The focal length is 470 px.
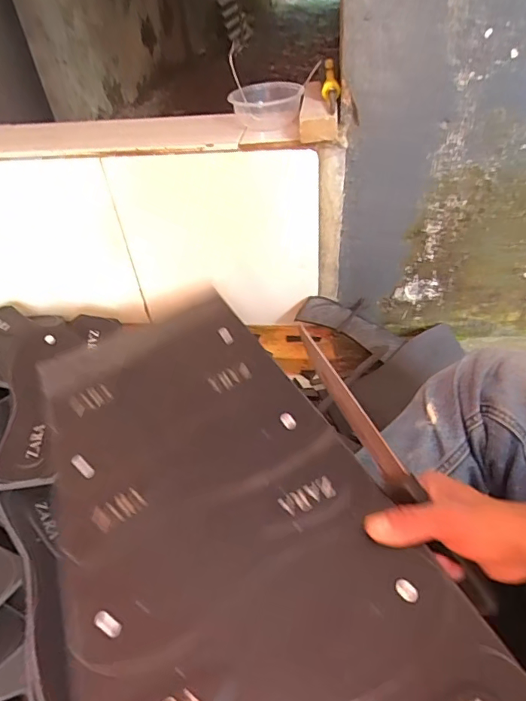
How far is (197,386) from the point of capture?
51.7cm

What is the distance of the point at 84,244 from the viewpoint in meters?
0.748

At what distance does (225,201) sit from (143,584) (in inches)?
19.05

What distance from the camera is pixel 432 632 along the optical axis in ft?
1.006

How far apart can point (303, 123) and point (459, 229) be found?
0.884 feet

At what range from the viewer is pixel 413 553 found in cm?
34.1

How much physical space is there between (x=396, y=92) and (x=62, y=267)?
1.898 ft

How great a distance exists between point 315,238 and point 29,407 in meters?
0.444

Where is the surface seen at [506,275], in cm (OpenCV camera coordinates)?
(36.3, -11.2, 70.0)

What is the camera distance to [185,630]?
33.8 centimetres

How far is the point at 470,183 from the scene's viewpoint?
614mm

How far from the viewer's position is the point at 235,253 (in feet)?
2.326

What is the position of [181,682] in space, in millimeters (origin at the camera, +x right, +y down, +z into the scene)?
(-54, 220, 313)

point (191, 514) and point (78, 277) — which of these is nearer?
point (191, 514)

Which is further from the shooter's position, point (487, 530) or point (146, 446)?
point (146, 446)

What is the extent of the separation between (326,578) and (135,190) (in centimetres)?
53.9

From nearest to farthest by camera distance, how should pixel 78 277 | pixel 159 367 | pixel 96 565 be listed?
pixel 96 565, pixel 159 367, pixel 78 277

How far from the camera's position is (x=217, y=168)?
0.618 meters

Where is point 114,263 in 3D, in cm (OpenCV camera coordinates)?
(-24.5, -14.3, 76.2)

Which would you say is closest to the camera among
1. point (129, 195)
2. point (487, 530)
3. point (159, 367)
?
point (487, 530)

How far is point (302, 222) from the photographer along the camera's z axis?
0.664 m

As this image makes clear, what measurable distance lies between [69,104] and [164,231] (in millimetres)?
1295
